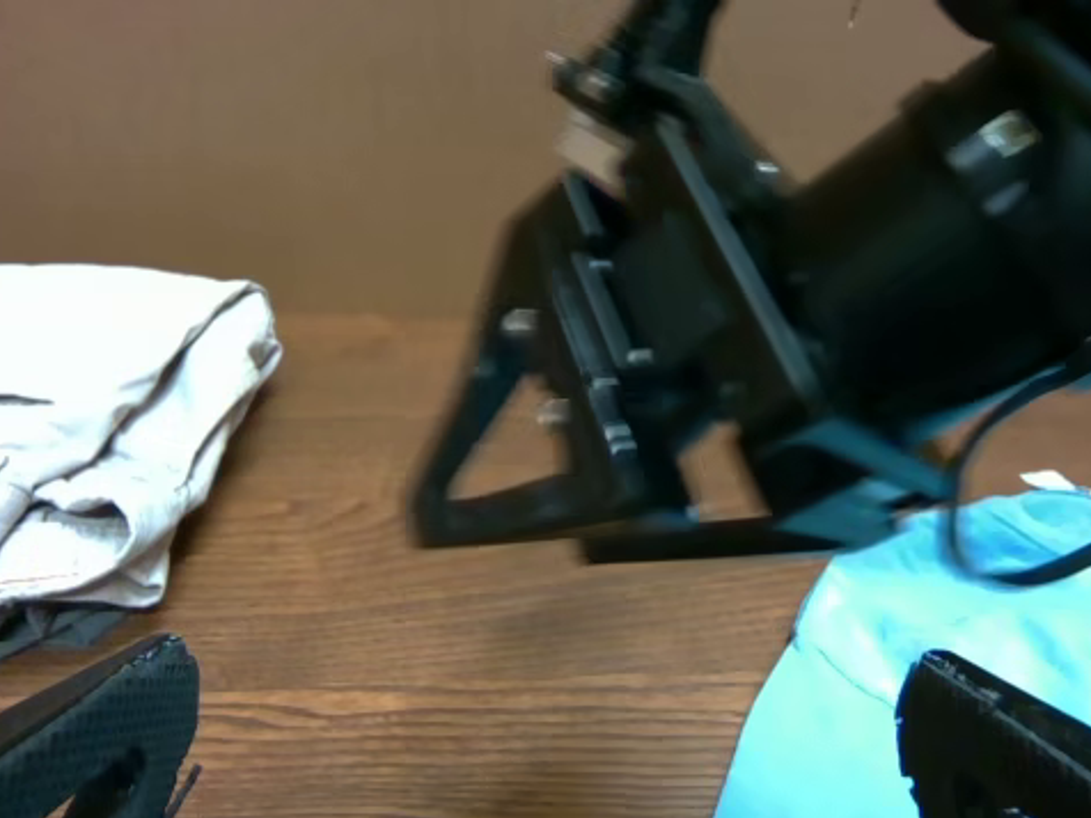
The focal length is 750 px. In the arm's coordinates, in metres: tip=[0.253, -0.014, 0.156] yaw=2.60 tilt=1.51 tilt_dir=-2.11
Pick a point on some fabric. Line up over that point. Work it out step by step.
Fabric: at (40, 388)
Where the gripper would land: below the image
Gap right in the image ≈ -0.239 m
Gap up in the image ≈ 0.245 m
Image right, in the arm's axes = (cos(yaw), sin(yaw)) = (cos(2.60), sin(2.60)) = (-0.857, 0.516)
Image up, in the arm's axes = (-sin(yaw), cos(yaw)) = (-0.516, -0.857)
Move = gap right × image right + gap up × image up = -0.239 × (-0.857, 0.516) + 0.245 × (-0.516, -0.857) = (0.078, -0.333) m
Target = tip + move = (0.253, -0.014) + (0.078, -0.333) = (0.331, -0.347) m
Distance to move = √(0.078² + (-0.333)²) = 0.342 m
Already lined up (within 0.02 m)? 0.342 ≥ 0.02, so no
